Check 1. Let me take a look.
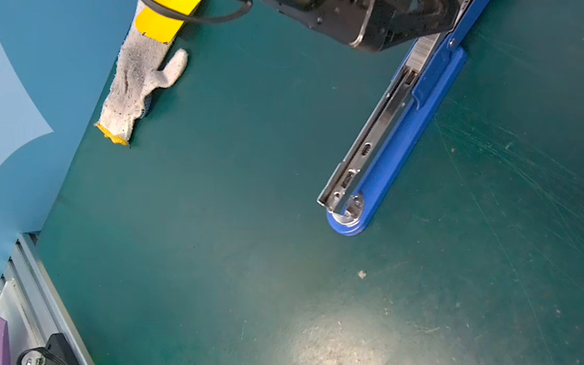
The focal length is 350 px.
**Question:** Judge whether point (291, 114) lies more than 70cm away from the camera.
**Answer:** No.

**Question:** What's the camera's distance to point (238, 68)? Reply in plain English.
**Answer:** The range from the camera to point (238, 68) is 39.5cm.

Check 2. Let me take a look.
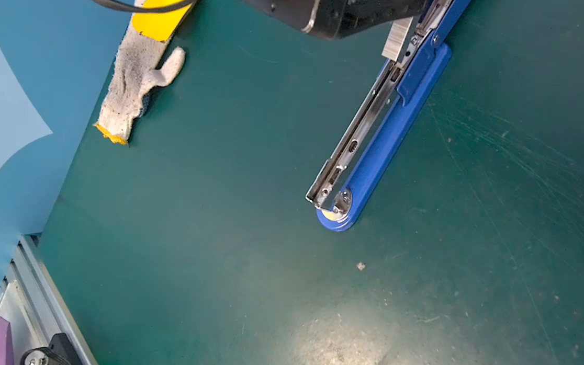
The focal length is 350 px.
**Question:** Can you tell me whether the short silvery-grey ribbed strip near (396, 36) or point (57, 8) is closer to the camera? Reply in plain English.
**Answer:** Between point (57, 8) and the short silvery-grey ribbed strip near (396, 36), the nearer to the camera turns out to be the short silvery-grey ribbed strip near (396, 36).

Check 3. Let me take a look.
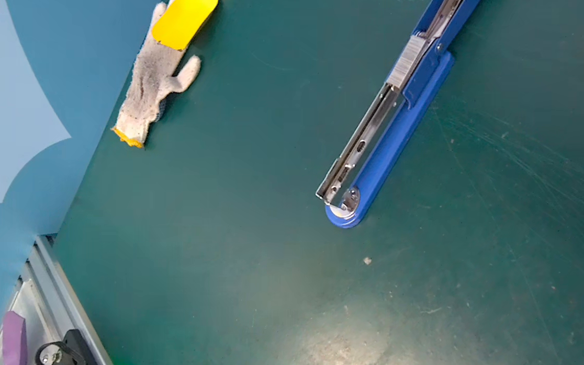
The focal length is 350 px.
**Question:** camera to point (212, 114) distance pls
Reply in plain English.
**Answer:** Relative to the camera, point (212, 114) sits at a depth of 43.9cm.

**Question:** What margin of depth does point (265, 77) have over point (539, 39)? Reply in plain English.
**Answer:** In this image, point (265, 77) is behind point (539, 39) by roughly 17.4cm.

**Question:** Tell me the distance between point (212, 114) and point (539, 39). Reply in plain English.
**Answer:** The actual distance between point (212, 114) and point (539, 39) is close to 33.9cm.

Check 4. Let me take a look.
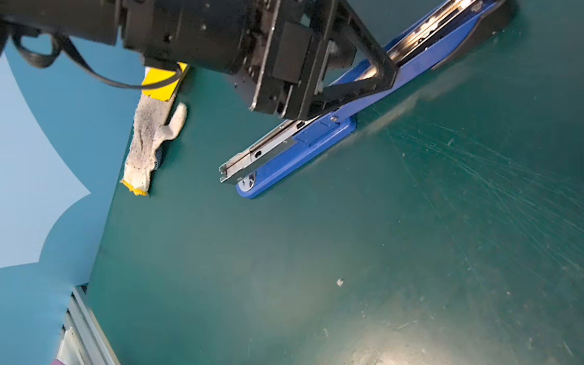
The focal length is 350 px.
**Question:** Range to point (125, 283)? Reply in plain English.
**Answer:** Point (125, 283) sits 56.1cm from the camera.

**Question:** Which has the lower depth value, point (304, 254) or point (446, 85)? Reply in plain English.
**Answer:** Measured from the camera, the closer of point (304, 254) and point (446, 85) is point (446, 85).

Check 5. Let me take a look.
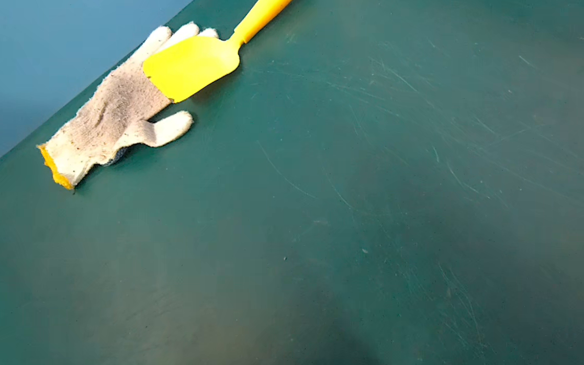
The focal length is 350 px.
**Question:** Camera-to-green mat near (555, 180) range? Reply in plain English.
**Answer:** Relative to the camera, the green mat near (555, 180) sits at a depth of 22.2cm.

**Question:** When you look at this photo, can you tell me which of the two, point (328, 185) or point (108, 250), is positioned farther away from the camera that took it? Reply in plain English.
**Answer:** For point (328, 185) versus point (108, 250), the deeper object is point (108, 250).

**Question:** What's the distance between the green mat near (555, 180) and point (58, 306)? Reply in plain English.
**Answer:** A string stretched from the green mat near (555, 180) to point (58, 306) would measure 41.0cm.

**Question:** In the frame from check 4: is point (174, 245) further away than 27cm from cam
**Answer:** Yes.

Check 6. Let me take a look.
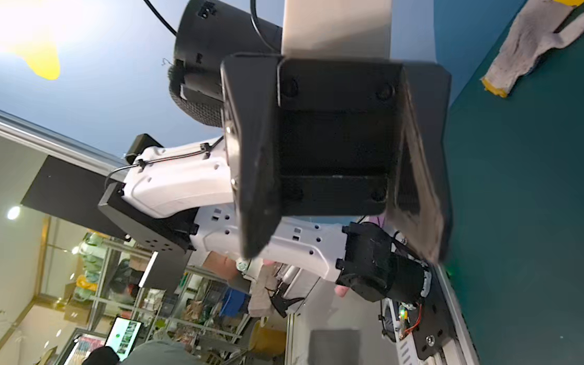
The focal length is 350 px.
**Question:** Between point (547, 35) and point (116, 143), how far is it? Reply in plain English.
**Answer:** Straight-line distance, point (116, 143) to point (547, 35): 83.7cm.

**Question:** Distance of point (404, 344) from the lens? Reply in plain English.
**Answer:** In camera coordinates, point (404, 344) has a depth of 49.9cm.

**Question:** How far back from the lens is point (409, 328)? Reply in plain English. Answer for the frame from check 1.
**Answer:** The depth of point (409, 328) is 22.2cm.

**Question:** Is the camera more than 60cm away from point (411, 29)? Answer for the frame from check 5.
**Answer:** No.

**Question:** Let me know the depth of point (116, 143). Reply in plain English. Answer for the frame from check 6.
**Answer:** Point (116, 143) lies at roughly 84.9cm from the camera.

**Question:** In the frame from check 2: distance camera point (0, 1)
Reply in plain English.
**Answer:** The estimated depth of point (0, 1) from the camera is 52.6cm.

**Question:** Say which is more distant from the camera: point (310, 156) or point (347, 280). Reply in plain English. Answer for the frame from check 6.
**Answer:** Of point (310, 156) and point (347, 280), the more remote from the camera is point (347, 280).

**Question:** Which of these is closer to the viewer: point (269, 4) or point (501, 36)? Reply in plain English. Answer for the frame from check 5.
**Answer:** Of point (269, 4) and point (501, 36), the shallower in depth is point (501, 36).

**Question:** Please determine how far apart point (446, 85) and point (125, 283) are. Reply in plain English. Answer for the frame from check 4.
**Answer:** Point (446, 85) and point (125, 283) sit about 51.6cm from each other.

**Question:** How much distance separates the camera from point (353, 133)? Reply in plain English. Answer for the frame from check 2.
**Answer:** Seen from the camera, point (353, 133) lies at a depth of 24.3cm.

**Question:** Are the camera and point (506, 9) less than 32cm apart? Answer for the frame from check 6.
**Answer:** No.

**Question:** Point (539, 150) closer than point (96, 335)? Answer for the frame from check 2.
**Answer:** Yes.

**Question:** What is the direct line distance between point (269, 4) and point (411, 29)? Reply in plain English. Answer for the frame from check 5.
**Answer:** Point (269, 4) and point (411, 29) are 16.0cm apart.

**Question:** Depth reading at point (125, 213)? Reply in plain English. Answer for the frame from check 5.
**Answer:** Point (125, 213) appears at a camera distance of 36.1cm.

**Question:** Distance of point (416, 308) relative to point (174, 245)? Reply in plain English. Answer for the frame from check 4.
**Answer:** The real-world distance between point (174, 245) and point (416, 308) is approximately 33.8cm.

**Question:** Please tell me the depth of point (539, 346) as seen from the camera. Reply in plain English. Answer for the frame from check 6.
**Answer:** The distance between the camera and point (539, 346) comes out to 30.7cm.

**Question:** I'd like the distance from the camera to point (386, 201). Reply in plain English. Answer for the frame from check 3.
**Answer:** In camera coordinates, point (386, 201) has a depth of 26.7cm.

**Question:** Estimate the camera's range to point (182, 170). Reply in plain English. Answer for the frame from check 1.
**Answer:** Looking through the camera, point (182, 170) is about 41.7cm away.

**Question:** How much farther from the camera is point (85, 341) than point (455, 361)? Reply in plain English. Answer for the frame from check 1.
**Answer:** Point (85, 341) is farther from the camera than point (455, 361) by 26.6cm.

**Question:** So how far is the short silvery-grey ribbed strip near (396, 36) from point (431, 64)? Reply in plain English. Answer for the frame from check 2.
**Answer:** The Euclidean distance from the short silvery-grey ribbed strip near (396, 36) to point (431, 64) measures 3.4cm.

